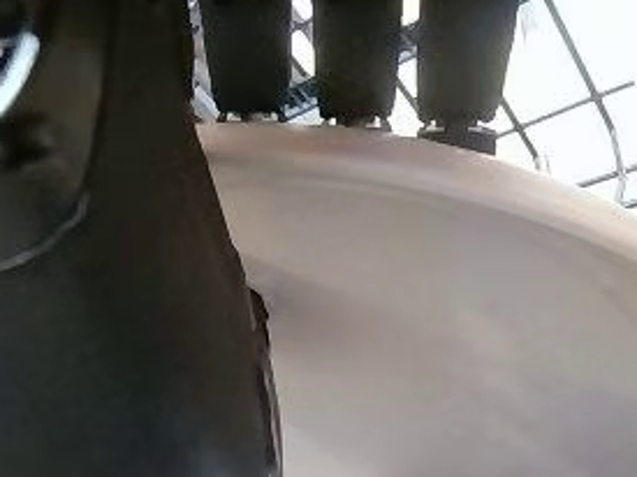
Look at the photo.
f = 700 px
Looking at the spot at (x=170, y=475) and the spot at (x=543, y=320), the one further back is the spot at (x=543, y=320).
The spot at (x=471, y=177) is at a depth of 88mm.
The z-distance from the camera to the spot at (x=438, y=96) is 107mm.
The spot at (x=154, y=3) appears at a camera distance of 63mm.
